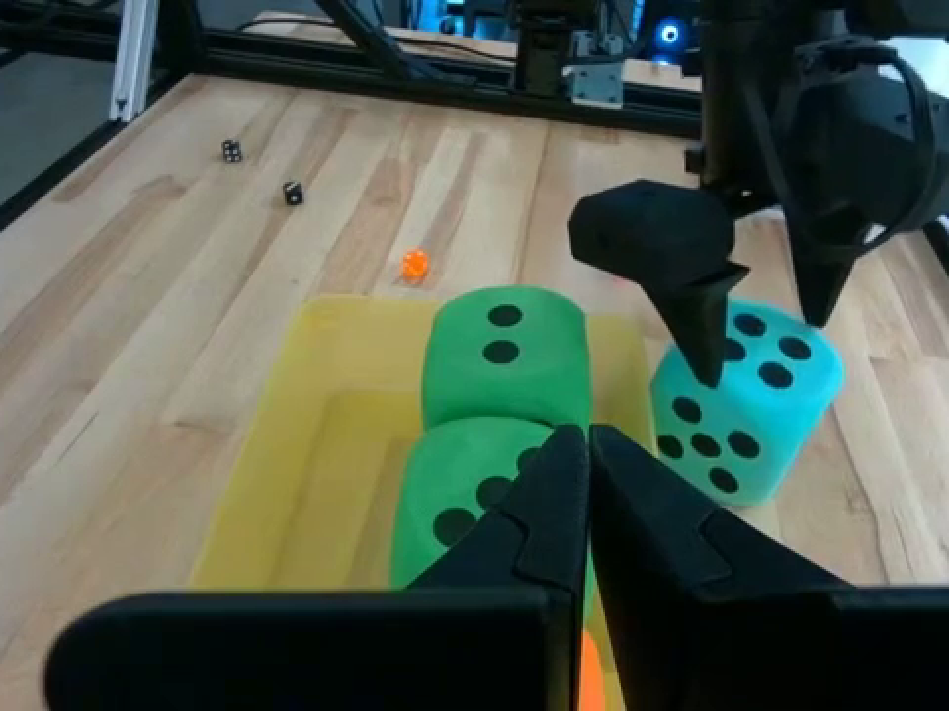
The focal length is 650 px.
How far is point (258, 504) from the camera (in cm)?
33.2
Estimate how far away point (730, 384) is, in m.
0.313
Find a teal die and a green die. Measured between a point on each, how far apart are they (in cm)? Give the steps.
Teal die: pixel (736, 425), depth ~ 31.5 cm
Green die: pixel (509, 348), depth ~ 29.3 cm
Offset across the image ~ 11.6 cm
Depth offset = 31.5 - 29.3 = 2.2 cm
Distance = sqrt(offset across the image**2 + depth offset**2) = sqrt(11.6**2 + 2.2**2) = 11.8 cm
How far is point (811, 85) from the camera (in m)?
0.243
